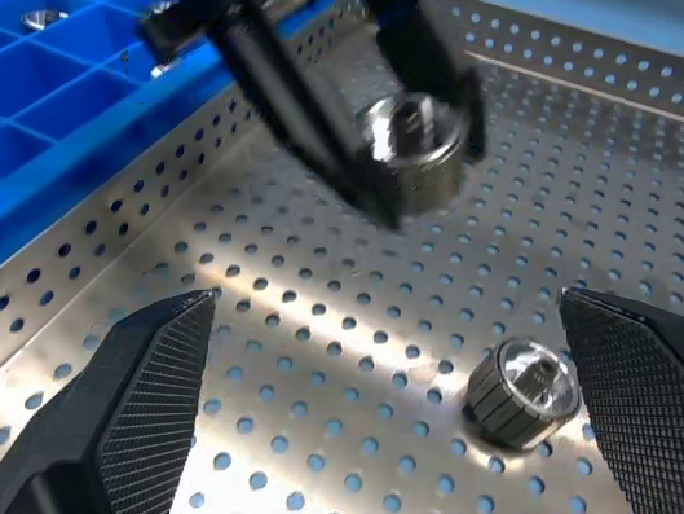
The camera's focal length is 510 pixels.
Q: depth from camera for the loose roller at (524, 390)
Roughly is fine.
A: 20 centimetres
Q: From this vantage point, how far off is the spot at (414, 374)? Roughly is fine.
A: 23 centimetres
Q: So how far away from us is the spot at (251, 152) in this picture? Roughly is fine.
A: 32 centimetres
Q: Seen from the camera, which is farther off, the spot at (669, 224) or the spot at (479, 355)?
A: The spot at (669, 224)
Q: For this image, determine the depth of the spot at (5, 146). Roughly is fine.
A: 25 centimetres
